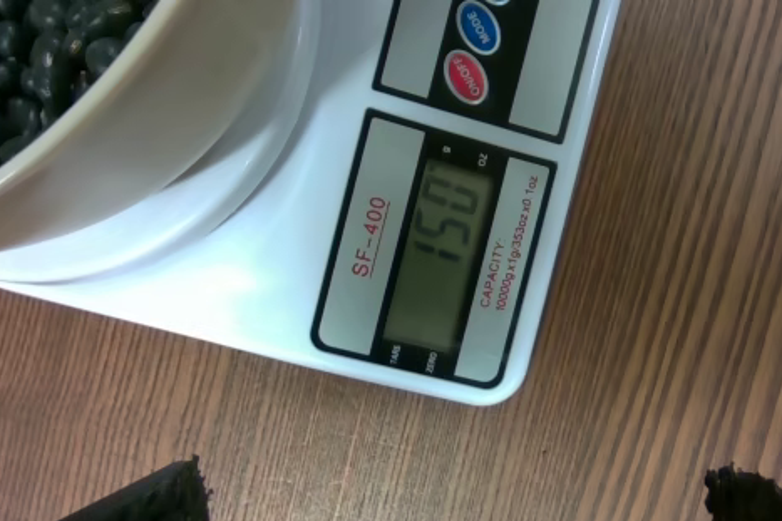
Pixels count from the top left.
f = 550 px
If you guide a person sharing the camera's view toward the bowl at pixel x=156, y=111 by clock directions, with 12 straight ahead, is it closer to 3 o'clock or 9 o'clock?

9 o'clock.

Scrolling through this picture from its upper end, which of the display or the round blue button at pixel x=479, y=32 do you come across first?

The round blue button.

